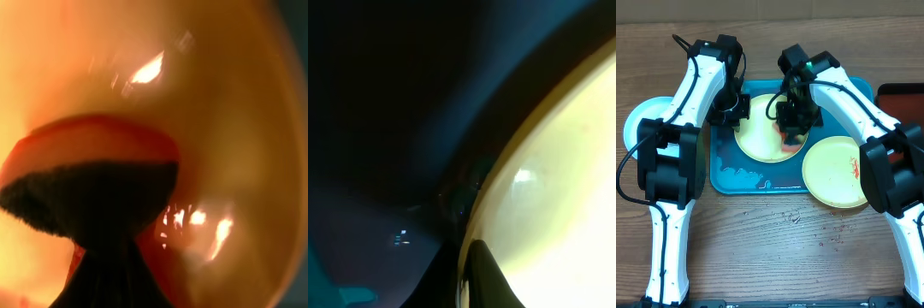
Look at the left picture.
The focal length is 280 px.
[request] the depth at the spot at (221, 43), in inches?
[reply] 3.2 in.
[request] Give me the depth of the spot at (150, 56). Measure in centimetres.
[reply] 8.4 cm.
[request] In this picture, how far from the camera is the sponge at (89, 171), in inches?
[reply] 3.3 in.
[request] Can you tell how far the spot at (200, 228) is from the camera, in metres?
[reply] 0.107 m.
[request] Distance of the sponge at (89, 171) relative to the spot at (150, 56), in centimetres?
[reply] 3.9 cm.
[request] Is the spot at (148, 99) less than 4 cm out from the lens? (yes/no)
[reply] No.
